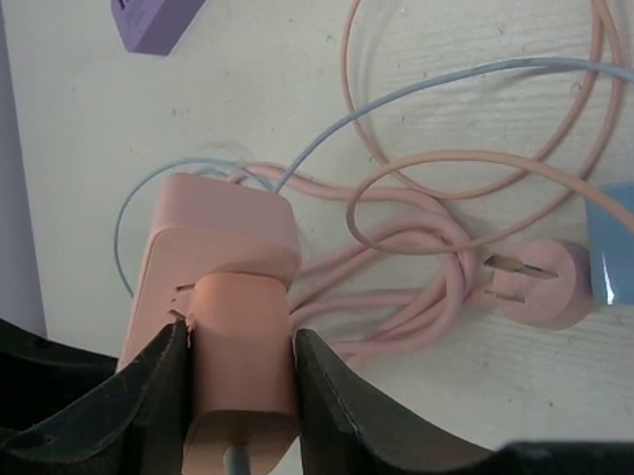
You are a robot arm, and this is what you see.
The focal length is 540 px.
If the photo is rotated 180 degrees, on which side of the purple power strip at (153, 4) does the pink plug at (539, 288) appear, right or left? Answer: left
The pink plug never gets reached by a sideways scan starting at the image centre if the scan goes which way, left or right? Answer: left
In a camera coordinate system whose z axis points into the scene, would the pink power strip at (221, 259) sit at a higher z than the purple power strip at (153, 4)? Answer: no
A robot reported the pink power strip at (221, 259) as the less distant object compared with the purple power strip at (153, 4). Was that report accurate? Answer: yes
